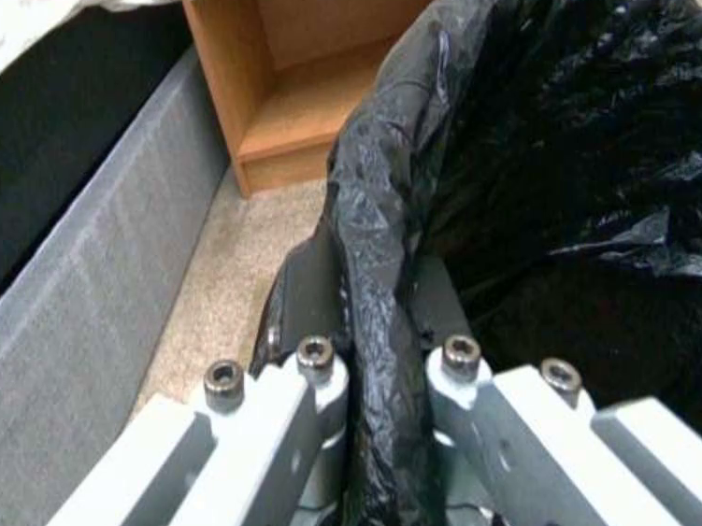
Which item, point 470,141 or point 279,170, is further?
point 279,170

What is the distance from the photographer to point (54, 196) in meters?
0.525

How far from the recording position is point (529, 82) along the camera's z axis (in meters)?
0.170

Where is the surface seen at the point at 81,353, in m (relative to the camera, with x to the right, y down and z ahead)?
(-0.303, 0.077, 0.495)

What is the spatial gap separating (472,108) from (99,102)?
0.618 meters

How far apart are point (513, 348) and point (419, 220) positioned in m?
0.119

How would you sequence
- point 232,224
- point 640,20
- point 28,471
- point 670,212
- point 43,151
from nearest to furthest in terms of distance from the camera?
point 640,20, point 670,212, point 28,471, point 43,151, point 232,224

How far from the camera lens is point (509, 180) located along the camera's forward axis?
18.9cm

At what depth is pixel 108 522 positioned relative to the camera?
0.063 metres

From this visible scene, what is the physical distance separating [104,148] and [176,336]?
0.738 feet

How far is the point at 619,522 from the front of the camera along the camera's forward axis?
6.1cm

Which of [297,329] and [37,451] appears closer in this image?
[297,329]

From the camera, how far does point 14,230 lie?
46.9 cm

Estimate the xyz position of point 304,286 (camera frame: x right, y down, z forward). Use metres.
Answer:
(-0.011, 0.004, 0.108)

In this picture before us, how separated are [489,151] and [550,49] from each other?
3.3 cm

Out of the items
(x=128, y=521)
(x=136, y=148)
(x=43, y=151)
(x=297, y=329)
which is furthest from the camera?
(x=136, y=148)

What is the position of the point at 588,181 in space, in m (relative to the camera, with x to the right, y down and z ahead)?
(0.097, -0.025, 0.194)

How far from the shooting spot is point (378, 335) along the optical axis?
9.5 centimetres

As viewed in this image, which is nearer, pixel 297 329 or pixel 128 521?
pixel 128 521

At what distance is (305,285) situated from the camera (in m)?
0.108

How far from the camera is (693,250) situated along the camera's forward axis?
19.6cm

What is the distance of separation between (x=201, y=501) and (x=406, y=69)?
0.102 m

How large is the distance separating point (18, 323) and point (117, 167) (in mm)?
229
